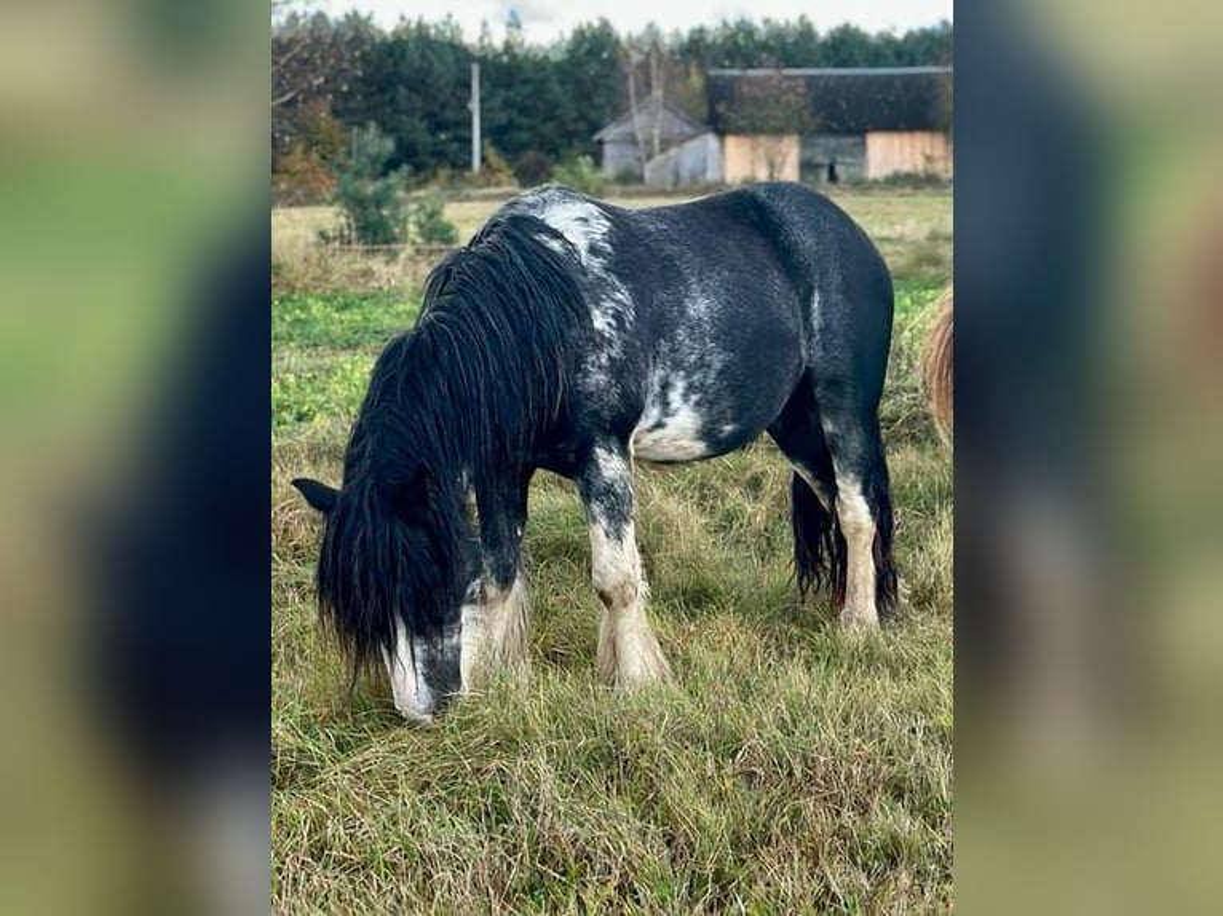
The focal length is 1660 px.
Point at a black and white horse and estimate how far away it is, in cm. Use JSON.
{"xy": [601, 399], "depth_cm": 471.8}
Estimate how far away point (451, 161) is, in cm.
480.0
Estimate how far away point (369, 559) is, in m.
4.251
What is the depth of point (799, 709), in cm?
429.0
